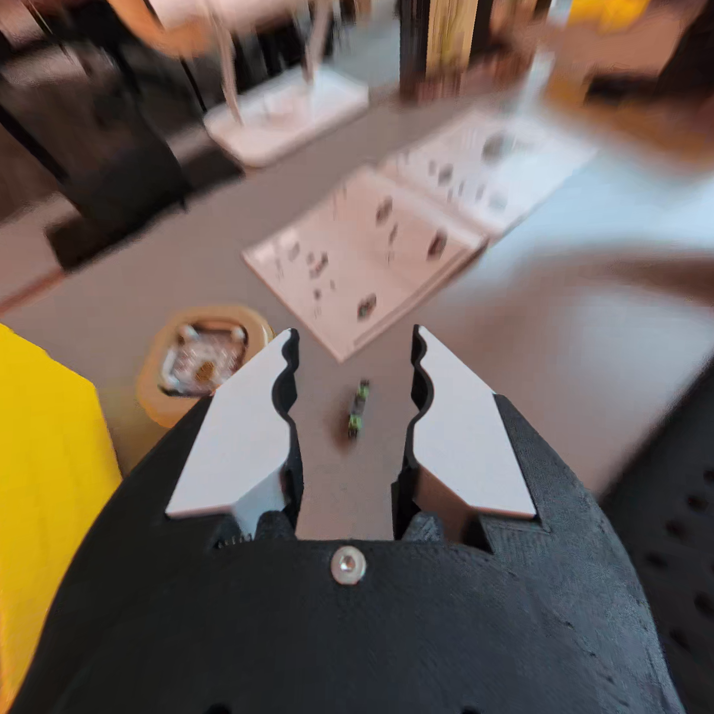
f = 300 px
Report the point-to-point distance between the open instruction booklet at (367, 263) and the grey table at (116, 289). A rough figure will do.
About 28 cm.
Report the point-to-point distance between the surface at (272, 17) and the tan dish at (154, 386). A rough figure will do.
About 41 cm.
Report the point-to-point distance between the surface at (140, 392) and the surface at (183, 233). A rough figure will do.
About 24 cm.
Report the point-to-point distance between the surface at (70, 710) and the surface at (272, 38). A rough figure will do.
About 232 cm.
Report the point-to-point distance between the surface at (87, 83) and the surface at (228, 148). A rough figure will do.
About 353 cm.
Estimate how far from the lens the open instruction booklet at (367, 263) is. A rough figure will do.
About 31 cm.
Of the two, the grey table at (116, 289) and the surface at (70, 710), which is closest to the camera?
The surface at (70, 710).
